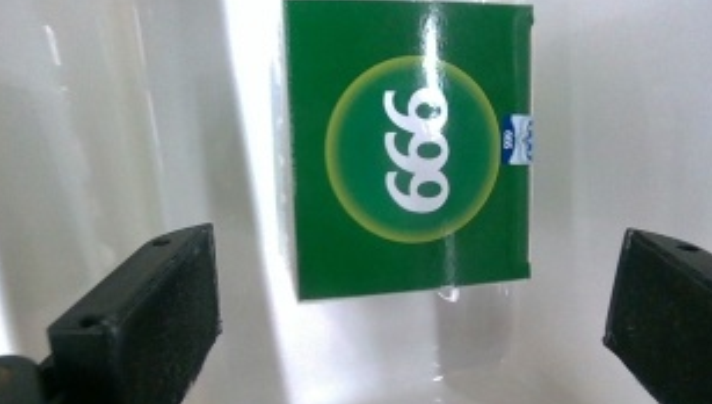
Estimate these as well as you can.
Query: From the viewpoint of this shot, is the green box at (409, 145) under 36 cm away?
Result: Yep
Query: Compute the depth of the spot at pixel (63, 368) in camera coordinates.
Result: 6.3 cm
Query: Give me the range from the camera to the spot at pixel (177, 168).
Result: 21.3 cm
Query: Between the spot at pixel (63, 368) and the green box at (409, 145), what's the distance?
Result: 11.4 cm
Query: How far from the spot at pixel (300, 337) is the spot at pixel (525, 189)?
Result: 12.5 cm
